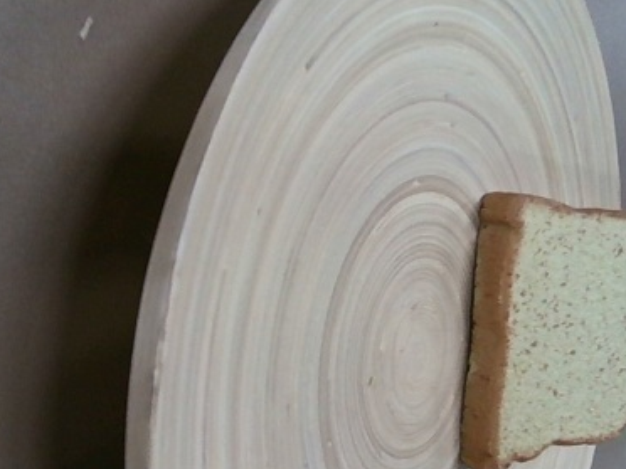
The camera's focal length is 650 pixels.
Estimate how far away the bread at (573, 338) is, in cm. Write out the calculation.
Actual size ≈ 10.4 cm
Edges: (564, 442), (585, 209)
Size in the image = √((585 − 564)² + (442 − 209)²) = 234 px
Depth = focal length × actual size / size in the image = 650 × 10.4 / 234 = 28.9 cm
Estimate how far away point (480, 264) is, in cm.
26.5
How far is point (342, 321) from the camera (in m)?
0.20
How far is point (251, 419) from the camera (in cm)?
16.3
